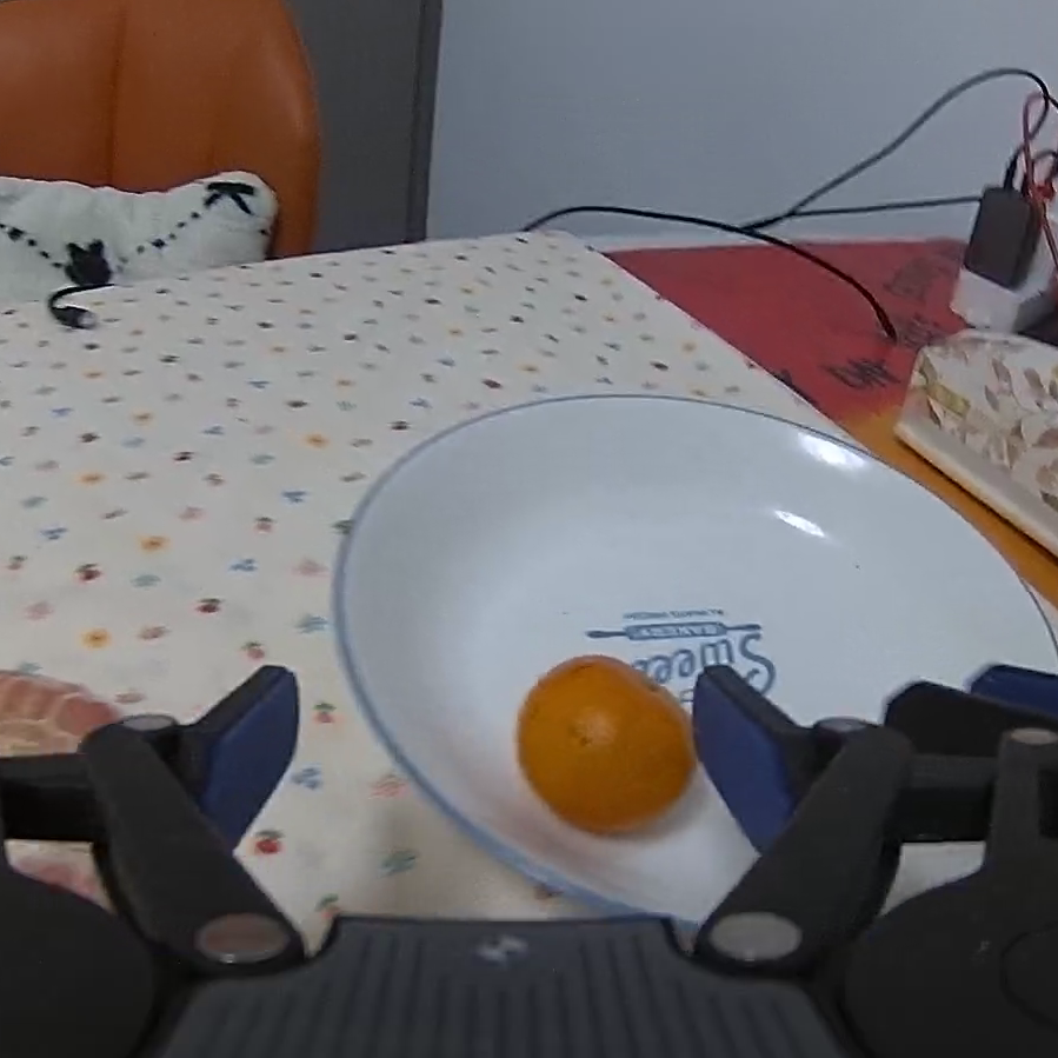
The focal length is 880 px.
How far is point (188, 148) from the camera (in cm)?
80.4
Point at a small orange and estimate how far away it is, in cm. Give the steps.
Position in the image: (604, 743)
Edge pixels: (546, 802), (661, 688)
Apparent size = sqrt((661 - 546)**2 + (802 - 688)**2) = 162 px
Physical size ~ 3.7 cm
Distance from the camera = focal length * physical size / apparent size = 880 * 3.7 / 162 = 20.1 cm
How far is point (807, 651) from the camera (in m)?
0.258
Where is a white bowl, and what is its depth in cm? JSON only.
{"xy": [663, 534], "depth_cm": 29.4}
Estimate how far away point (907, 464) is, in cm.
37.8
